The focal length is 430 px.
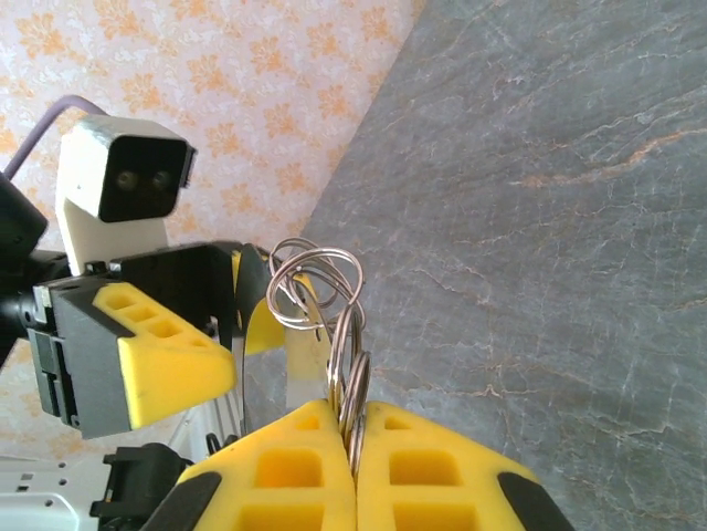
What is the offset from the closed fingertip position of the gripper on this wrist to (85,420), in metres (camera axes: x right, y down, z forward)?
(-0.106, 0.027, 0.073)

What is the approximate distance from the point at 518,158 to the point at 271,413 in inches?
15.77

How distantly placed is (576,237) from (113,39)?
2.022ft

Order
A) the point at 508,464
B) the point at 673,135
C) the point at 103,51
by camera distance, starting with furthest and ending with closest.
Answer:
the point at 103,51 → the point at 673,135 → the point at 508,464

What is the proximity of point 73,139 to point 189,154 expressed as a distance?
0.048m

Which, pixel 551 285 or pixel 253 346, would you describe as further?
pixel 551 285

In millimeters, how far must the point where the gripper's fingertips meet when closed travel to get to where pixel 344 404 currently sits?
12

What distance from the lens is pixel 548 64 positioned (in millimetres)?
377

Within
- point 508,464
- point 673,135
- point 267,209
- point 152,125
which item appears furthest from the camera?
point 267,209

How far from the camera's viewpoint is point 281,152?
0.704 m

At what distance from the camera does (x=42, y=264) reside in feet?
0.780

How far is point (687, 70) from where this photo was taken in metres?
0.272

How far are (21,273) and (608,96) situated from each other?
39.3 centimetres

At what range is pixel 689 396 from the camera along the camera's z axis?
0.206 m

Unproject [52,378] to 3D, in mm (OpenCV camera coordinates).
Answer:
(-129, 49, 180)

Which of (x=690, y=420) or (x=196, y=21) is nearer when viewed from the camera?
(x=690, y=420)

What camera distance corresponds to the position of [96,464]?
423 millimetres

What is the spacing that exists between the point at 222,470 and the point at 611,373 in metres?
0.238

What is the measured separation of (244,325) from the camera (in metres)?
0.228

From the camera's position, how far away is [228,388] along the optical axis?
0.515ft

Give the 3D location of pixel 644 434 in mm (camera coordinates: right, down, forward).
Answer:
(144, 86, 214)

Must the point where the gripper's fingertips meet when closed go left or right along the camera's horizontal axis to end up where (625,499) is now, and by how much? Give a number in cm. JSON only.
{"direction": "right", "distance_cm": 13.1}

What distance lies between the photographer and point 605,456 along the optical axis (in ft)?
0.733

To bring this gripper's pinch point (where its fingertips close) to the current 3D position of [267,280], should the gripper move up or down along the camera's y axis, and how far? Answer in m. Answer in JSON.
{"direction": "up", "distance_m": 0.026}

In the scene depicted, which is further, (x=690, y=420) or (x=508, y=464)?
(x=690, y=420)

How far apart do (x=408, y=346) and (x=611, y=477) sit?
0.186 meters

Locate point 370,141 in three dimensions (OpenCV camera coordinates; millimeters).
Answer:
(18, -170, 609)
